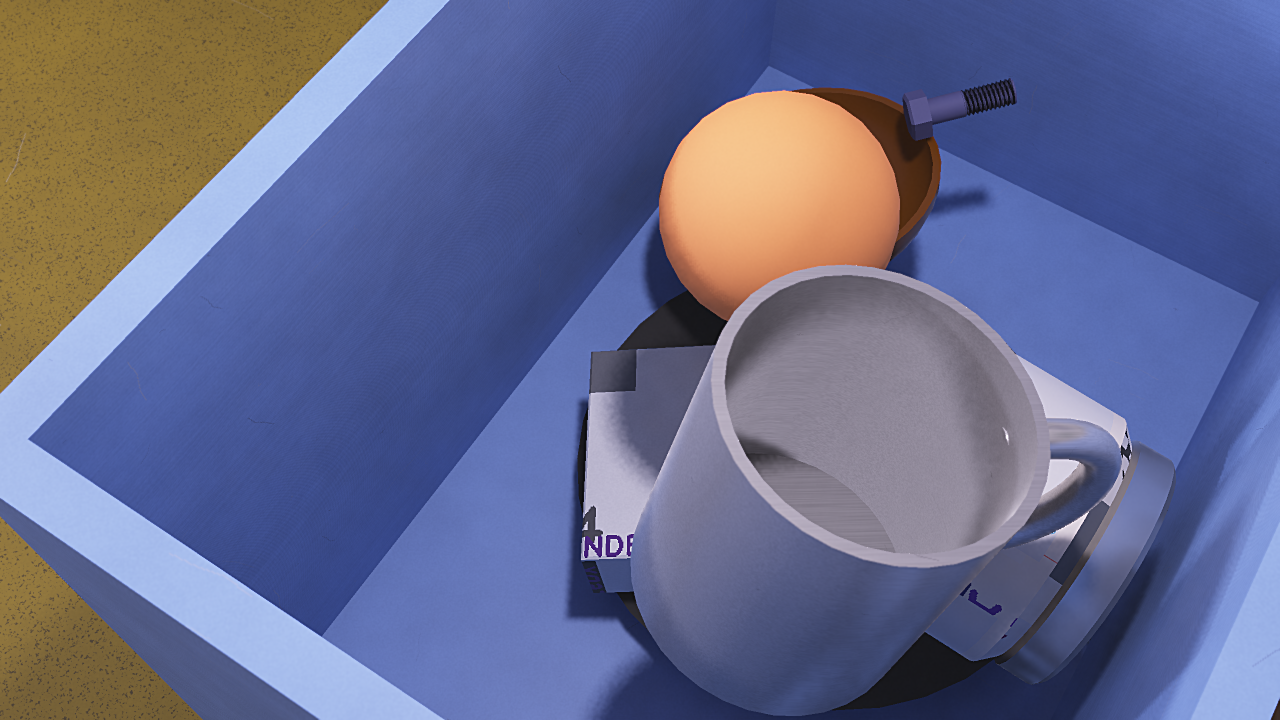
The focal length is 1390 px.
The front-to-back separation from the mug @ x=862, y=460 back to the bolt @ x=953, y=105 is 122 mm.
Weighing the ball @ x=775, y=197 against the spot at pixel x=1078, y=92 for camera distance, the nearer is the ball @ x=775, y=197.
In camera coordinates, the spot at pixel x=811, y=453 has a depth of 392 mm.
The z-distance from the camera to the spot at pixel x=1062, y=186 is 589 mm.
